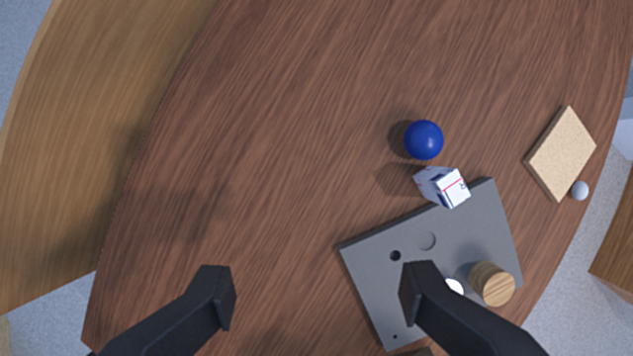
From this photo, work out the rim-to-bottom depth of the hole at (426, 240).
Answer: about 0.004 meters
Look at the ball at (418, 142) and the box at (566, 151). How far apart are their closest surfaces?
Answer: about 0.117 meters
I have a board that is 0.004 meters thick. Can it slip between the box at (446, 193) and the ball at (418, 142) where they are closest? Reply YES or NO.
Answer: YES
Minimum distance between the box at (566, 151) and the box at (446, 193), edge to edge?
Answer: about 0.114 meters
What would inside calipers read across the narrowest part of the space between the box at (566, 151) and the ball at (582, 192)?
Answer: about 0.006 meters
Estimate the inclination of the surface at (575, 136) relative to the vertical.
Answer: about 90 deg
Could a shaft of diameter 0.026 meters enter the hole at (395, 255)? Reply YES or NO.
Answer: NO
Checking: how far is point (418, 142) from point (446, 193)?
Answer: about 0.066 meters
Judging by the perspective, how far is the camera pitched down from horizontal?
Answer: about 85 deg
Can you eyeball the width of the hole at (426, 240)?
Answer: about 0.022 meters
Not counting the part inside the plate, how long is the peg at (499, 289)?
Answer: about 0.043 meters
